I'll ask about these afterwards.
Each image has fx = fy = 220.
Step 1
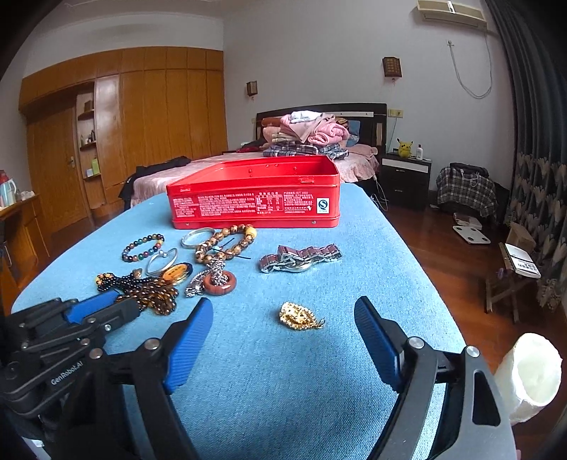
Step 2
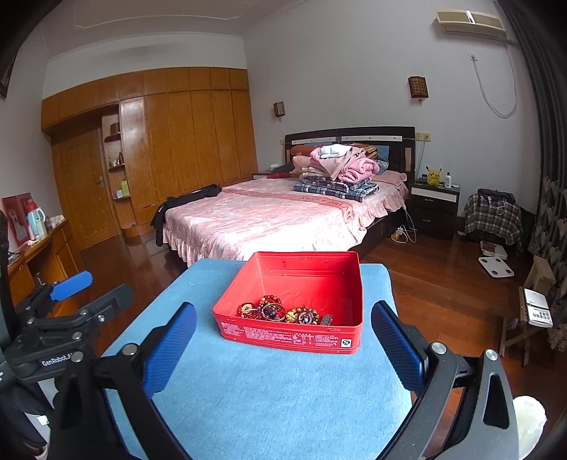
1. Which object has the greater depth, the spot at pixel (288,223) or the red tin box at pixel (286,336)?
the spot at pixel (288,223)
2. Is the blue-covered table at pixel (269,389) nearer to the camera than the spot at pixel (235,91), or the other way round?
the blue-covered table at pixel (269,389)
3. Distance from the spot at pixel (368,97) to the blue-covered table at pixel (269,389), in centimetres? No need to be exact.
~277 cm
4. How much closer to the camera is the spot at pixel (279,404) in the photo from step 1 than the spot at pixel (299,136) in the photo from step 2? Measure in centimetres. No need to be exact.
288 cm
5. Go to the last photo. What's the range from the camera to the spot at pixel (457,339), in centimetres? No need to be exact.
~73 cm
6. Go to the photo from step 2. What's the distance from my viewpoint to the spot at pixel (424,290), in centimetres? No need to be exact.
~112 cm
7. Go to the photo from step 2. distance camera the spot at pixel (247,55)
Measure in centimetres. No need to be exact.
~297 cm
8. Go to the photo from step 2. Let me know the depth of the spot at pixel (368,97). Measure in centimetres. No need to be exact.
~200 cm
